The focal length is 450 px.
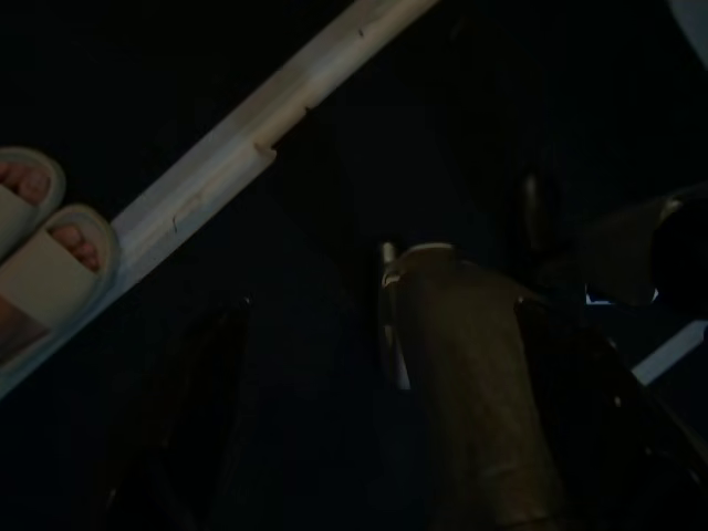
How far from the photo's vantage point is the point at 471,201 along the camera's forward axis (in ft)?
2.089

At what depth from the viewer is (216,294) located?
0.597 m

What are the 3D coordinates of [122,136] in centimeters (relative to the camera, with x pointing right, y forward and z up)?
(-29.2, 55.6, 15.8)

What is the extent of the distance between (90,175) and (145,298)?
6.50 inches

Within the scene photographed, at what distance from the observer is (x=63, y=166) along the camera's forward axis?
545 mm

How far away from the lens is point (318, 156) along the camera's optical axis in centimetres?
60.0

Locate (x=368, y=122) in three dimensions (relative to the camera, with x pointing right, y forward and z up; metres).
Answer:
(0.015, 0.604, 0.190)

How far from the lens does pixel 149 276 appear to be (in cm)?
57.8

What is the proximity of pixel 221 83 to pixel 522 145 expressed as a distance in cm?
41.6

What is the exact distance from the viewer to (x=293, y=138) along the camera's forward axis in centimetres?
59.2

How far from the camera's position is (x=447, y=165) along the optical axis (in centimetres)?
62.7

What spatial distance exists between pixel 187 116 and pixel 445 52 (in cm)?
35.1

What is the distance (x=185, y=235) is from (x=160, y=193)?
60mm

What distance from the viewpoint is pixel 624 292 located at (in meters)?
0.377

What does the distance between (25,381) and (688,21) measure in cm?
102.8

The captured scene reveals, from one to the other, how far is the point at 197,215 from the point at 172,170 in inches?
2.48

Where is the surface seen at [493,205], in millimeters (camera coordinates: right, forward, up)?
(193, 641, 84)

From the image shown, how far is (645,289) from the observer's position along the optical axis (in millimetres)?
347
